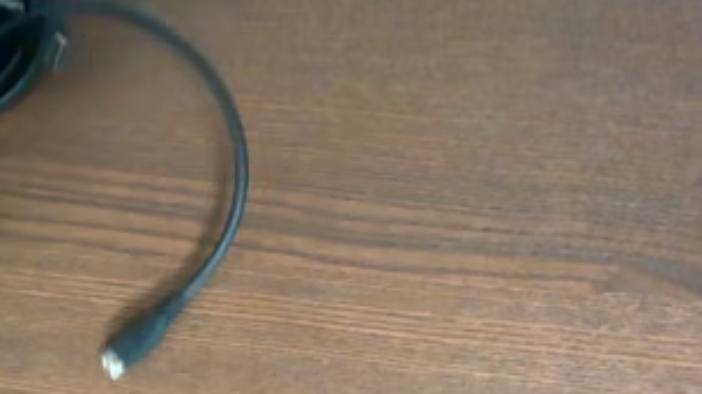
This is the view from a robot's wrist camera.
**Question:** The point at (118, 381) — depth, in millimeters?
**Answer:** about 314 mm

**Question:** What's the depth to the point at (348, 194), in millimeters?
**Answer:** about 336 mm

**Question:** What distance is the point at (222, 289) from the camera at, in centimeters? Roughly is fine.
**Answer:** about 32 cm

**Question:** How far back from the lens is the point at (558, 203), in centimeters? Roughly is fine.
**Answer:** about 34 cm

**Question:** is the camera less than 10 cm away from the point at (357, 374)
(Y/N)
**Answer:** N

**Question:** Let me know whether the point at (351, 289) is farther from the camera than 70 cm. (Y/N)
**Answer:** N

